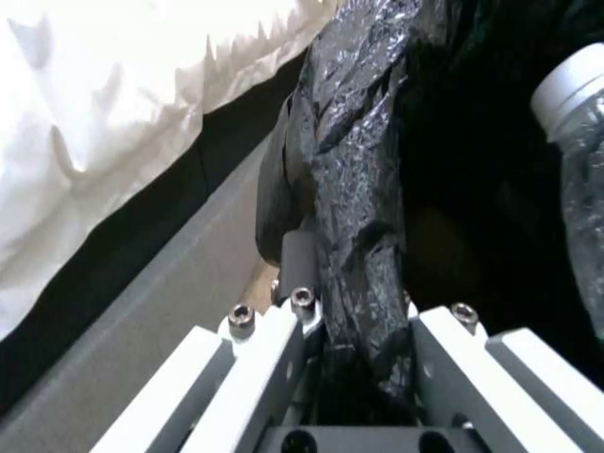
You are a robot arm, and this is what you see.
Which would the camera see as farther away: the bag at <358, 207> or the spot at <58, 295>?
That would be the spot at <58, 295>.
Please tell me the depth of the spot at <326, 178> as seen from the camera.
That's 9.9 cm.
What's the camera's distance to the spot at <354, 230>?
It's roughly 9.0 cm from the lens.
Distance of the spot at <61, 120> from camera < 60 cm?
yes
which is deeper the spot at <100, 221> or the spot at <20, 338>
My answer is the spot at <100, 221>.
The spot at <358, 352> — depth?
Maybe 8.5 cm.
